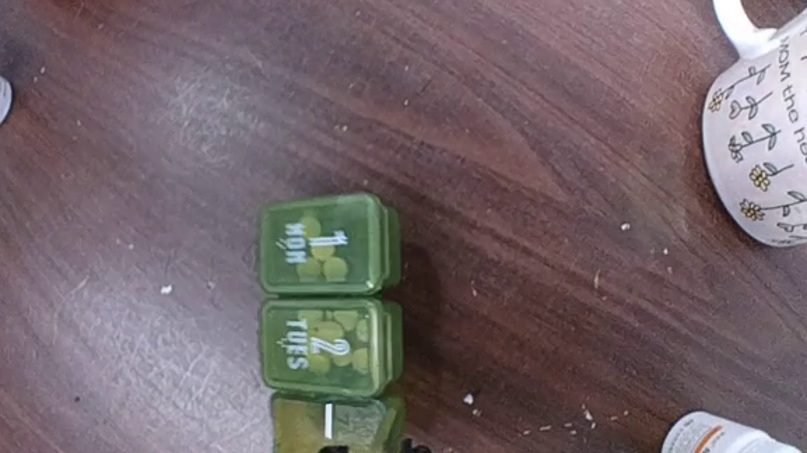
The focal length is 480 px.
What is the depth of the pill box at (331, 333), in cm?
12.5
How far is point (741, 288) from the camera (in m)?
0.16
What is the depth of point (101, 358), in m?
0.17
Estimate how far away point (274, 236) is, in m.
0.13
